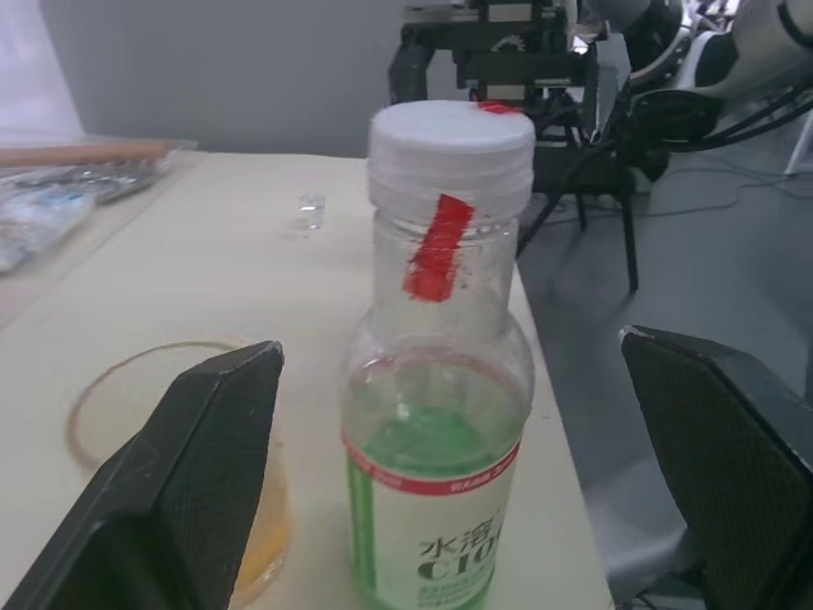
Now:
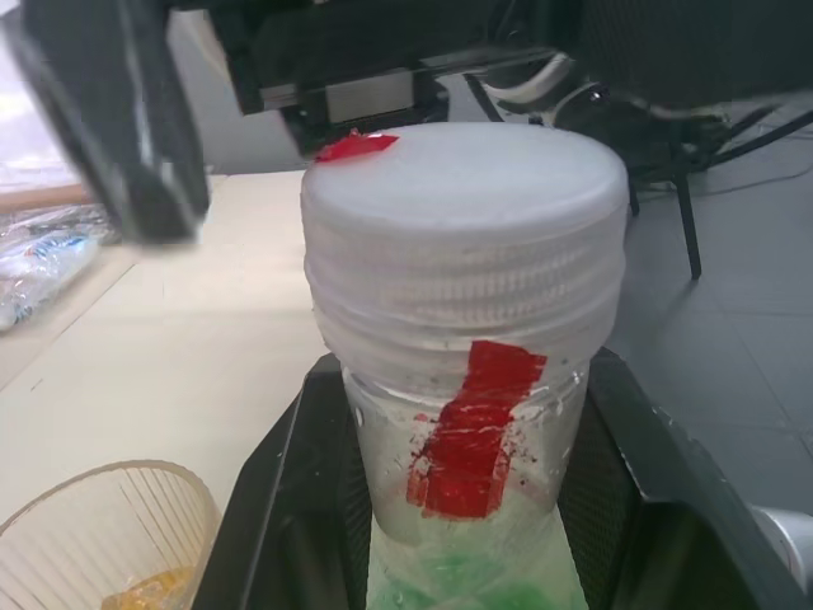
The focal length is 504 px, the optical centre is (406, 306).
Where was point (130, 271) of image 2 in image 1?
[124, 228]
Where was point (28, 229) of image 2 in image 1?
[16, 184]
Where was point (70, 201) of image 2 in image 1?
[60, 162]
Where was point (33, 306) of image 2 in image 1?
[37, 251]
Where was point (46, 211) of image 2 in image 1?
[36, 169]
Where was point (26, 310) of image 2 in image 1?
[30, 253]
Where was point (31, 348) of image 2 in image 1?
[33, 289]
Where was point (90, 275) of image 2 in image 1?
[84, 230]
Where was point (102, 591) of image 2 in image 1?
hidden
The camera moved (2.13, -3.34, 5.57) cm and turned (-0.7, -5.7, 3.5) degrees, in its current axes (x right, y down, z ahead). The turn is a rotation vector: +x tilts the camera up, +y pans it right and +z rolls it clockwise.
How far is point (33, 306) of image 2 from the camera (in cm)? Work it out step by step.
Match in image 1: (37, 251)
Lens distortion: small
With the camera's turn undone = (37, 251) rotated by (0.7, 5.7, -3.5) degrees = (106, 268)
Disparity in x = 106 - 33 = 73 px
Pixels from centre = 106 - 406 = -300 px
Depth = (focal length × move right - pixels from centre × move ahead) / disparity = (504 × 2.13 - (-300) × 5.57) / 73 = (1073.52 - (-1671)) / 73 = 2744.52 / 73 = 37.6 cm
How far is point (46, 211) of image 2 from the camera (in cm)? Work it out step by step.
Match in image 1: (36, 169)
Lens distortion: small
With the camera's turn undone = (36, 169) rotated by (0.7, 5.7, -3.5) degrees = (100, 191)
Disparity in x = 100 - 46 = 54 px
Pixels from centre = 100 - 406 = -306 px
Depth = (focal length × move right - pixels from centre × move ahead) / disparity = (504 × 2.13 - (-306) × 5.57) / 54 = (1073.52 - (-1704.42)) / 54 = 2777.94 / 54 = 51.4 cm
